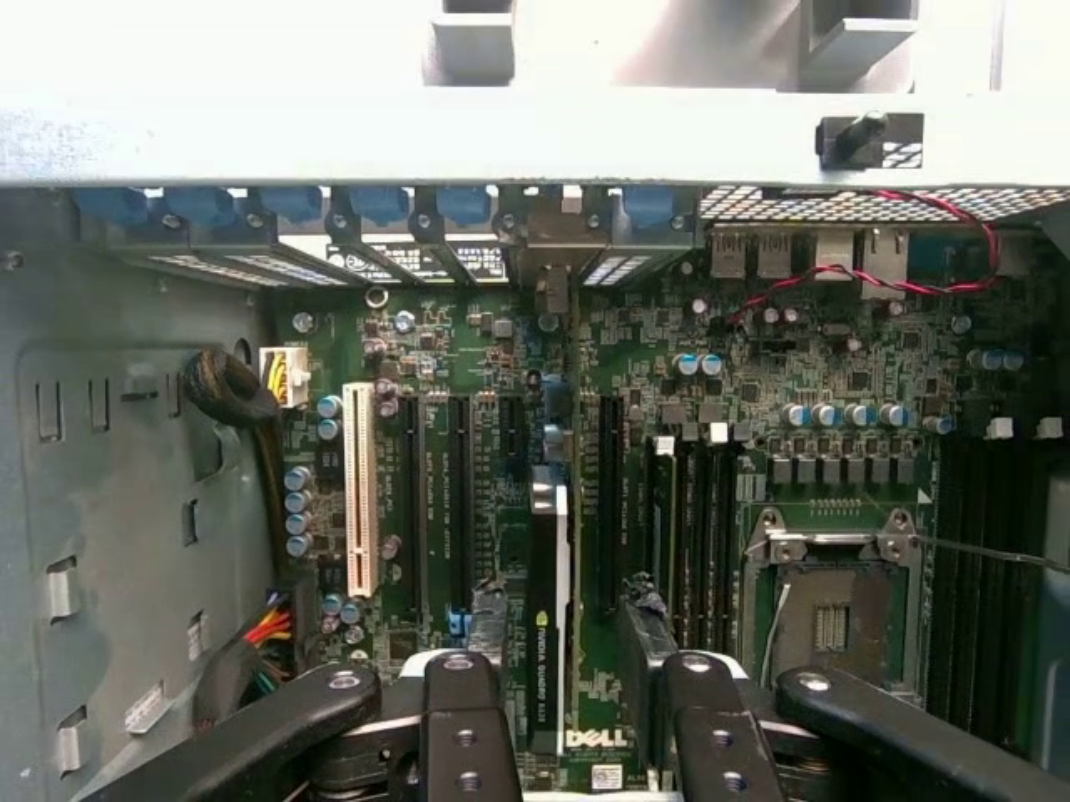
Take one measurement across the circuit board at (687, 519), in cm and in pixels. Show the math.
Real size ≈ 26.8 cm
Opposite edges: (301, 549), (936, 500)
Apparent size = √((936 − 301)² + (549 − 500)²) = 637 px
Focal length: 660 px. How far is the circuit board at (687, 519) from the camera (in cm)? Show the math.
Depth = focal length × real size ÷ apparent size = 660 × 26.8 ÷ 637 = 27.8 cm
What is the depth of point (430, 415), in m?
0.272
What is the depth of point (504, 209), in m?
0.158
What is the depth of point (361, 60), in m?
0.273
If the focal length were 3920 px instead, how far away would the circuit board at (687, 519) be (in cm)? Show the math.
Depth = focal length × real size ÷ apparent size = 3920 × 26.8 ÷ 637 = 164.9 cm
